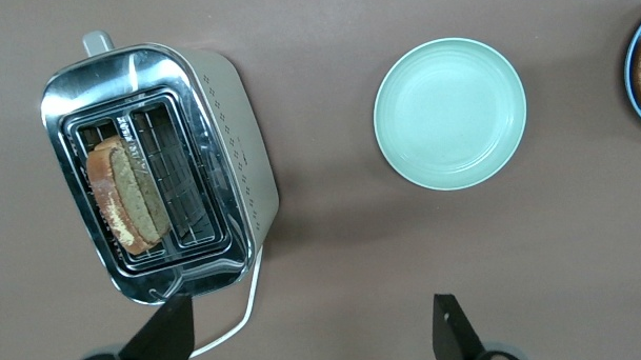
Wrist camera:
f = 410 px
Q: In an unaltered print of this photo, which half, left or right, should you tell a friend to check for the toaster?
A: left
Q: Turning the camera which way, left or right, would succeed in moving the toaster toward the centre of the frame?
A: left
